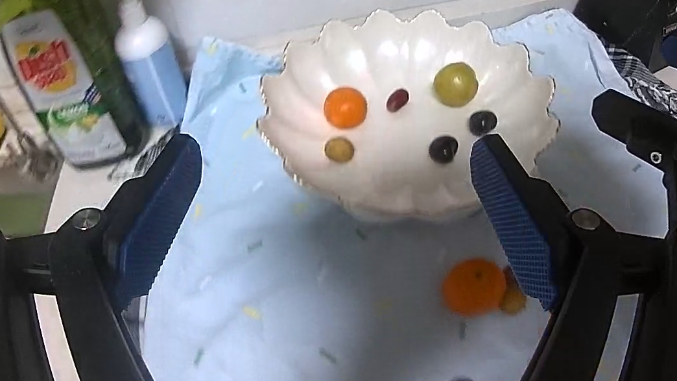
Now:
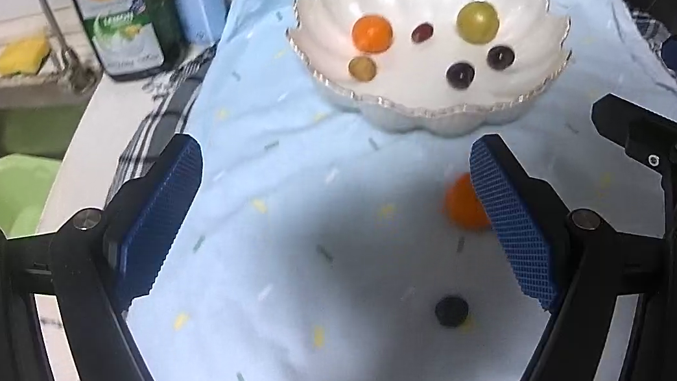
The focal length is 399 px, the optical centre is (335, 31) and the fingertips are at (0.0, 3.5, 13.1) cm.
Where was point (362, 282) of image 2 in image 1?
[369, 380]
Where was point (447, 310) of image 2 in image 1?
out of view
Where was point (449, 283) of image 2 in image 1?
[455, 370]
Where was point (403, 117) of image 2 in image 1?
[388, 201]
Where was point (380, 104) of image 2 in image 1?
[362, 188]
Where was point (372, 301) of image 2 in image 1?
out of view
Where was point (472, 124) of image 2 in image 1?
[460, 203]
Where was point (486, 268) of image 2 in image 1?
[489, 351]
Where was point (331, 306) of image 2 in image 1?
out of view
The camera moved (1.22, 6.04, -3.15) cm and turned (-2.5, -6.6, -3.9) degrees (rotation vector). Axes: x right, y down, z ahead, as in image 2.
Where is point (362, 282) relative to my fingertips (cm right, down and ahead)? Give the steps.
In image 1: (369, 380)
Lens distortion: too large to triangulate
Depth: about 23.2 cm
Right of the camera: about 1.8 cm
Down from the camera: about 17.0 cm
Offset = (right, down, depth) - fingertips = (1.8, 17.0, 23.2) - (0.0, 3.5, 13.1) = (1.8, 13.5, 10.1) cm
Between the fingers? no
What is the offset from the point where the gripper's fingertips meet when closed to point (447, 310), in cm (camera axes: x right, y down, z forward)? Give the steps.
In image 1: out of view, so can't triangulate
Depth: about 19.9 cm
Right of the camera: about 7.0 cm
Down from the camera: about 17.6 cm
Offset = (right, down, depth) - fingertips = (7.0, 17.6, 19.9) - (0.0, 3.5, 13.1) = (7.0, 14.1, 6.8) cm
Between the fingers? no
